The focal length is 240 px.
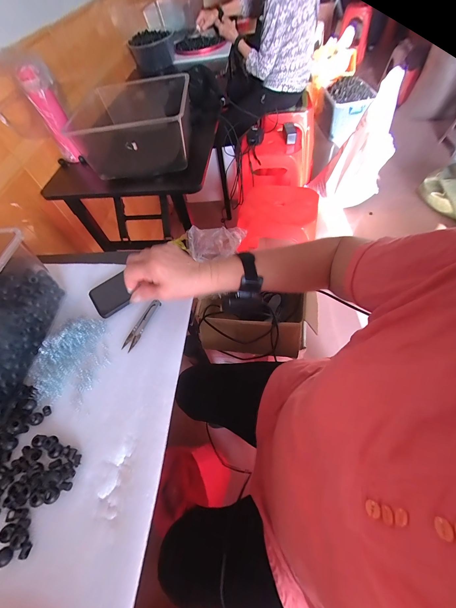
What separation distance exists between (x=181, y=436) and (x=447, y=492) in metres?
0.931

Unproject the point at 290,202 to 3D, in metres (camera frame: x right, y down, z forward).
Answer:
(0.262, -0.428, 1.026)

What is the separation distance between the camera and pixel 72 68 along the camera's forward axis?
49.21 inches

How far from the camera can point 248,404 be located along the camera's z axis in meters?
0.577

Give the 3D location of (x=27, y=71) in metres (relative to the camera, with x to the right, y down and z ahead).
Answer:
(-0.500, -0.581, 0.607)

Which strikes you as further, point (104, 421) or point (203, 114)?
point (203, 114)

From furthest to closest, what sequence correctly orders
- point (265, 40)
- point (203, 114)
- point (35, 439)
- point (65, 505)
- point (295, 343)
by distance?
point (265, 40), point (203, 114), point (295, 343), point (35, 439), point (65, 505)

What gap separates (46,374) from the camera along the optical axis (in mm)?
392

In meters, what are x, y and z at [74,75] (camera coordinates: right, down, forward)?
(-0.806, -1.199, 1.274)

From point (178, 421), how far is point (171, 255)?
0.820 meters

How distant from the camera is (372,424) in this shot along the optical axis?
224 mm

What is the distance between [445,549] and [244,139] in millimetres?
1448

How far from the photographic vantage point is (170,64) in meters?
1.152

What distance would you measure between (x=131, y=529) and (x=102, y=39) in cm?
184.1

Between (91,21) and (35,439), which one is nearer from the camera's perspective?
(35,439)

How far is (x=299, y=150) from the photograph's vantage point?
1.266m

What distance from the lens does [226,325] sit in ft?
2.016

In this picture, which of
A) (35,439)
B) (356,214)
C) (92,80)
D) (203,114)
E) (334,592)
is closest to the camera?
(334,592)

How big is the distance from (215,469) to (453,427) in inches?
27.76

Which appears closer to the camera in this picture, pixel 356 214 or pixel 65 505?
pixel 65 505

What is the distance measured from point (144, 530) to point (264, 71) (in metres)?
1.688

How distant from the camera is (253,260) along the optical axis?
14.96 inches

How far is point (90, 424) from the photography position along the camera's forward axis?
1.156 ft
